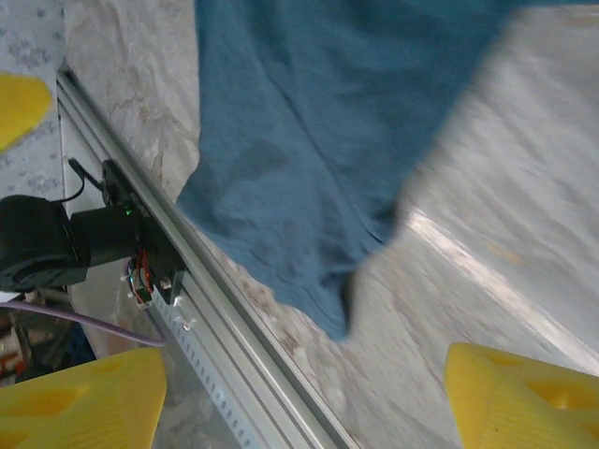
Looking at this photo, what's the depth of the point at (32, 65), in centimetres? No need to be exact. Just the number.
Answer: 53
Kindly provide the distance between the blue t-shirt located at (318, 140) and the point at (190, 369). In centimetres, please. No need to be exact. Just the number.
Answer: 36
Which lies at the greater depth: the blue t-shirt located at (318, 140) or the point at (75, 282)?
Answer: point at (75, 282)
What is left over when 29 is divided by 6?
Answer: The remainder is 5 when 29 is divided by 6.
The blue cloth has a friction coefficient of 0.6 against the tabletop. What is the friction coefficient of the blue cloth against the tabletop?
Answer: 0.6
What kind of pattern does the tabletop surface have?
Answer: A streaky, marbled pattern
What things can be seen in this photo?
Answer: A blue cloth on a marbled surface, a metal rail, a black device with wires, a purple cable and yellow gripper fingers.
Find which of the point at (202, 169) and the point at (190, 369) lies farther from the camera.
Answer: point at (190, 369)
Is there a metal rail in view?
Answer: Yes, there is.
